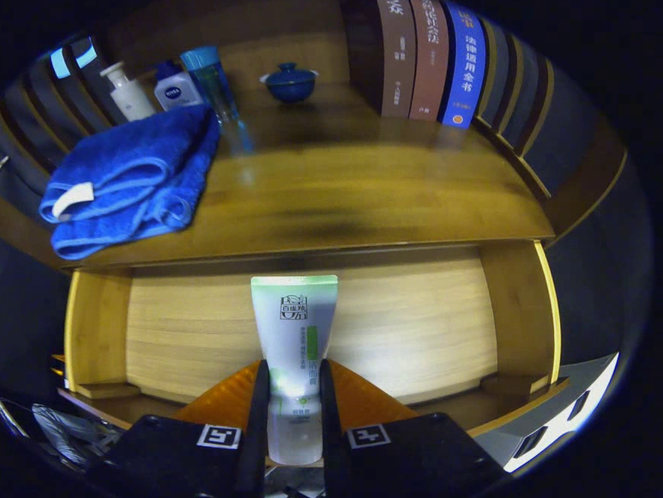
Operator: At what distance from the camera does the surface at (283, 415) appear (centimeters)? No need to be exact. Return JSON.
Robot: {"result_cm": 11}
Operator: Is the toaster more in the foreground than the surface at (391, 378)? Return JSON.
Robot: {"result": null}
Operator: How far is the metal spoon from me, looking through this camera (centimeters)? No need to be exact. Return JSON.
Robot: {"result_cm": null}
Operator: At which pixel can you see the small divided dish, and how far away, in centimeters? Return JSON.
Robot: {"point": null, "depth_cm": null}
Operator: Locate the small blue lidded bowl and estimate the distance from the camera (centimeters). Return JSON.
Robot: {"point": [290, 82], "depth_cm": 23}
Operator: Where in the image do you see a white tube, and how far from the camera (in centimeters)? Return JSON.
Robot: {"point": [293, 339], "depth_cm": 12}
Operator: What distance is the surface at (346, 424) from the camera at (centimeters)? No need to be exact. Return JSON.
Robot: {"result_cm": 7}
